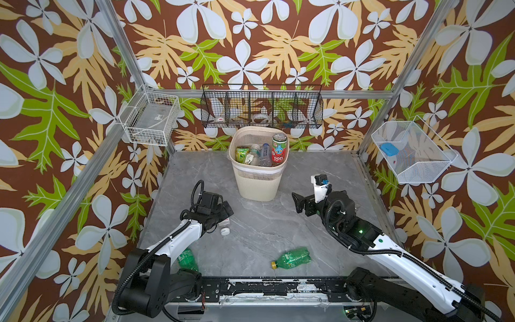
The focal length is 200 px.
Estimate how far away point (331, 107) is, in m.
1.023
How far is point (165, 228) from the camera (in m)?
0.924
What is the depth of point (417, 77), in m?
0.828
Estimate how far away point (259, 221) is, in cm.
95.0
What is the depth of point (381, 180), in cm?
107.2
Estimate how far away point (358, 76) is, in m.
0.896
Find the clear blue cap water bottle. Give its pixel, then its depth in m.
(264, 158), 0.847 m
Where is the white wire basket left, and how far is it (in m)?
(150, 117), 0.870 m
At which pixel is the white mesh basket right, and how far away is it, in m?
(413, 153), 0.834 m
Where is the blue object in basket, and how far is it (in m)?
(388, 148), 0.874 m
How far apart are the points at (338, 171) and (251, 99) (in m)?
0.637
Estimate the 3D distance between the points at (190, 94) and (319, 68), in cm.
60.2
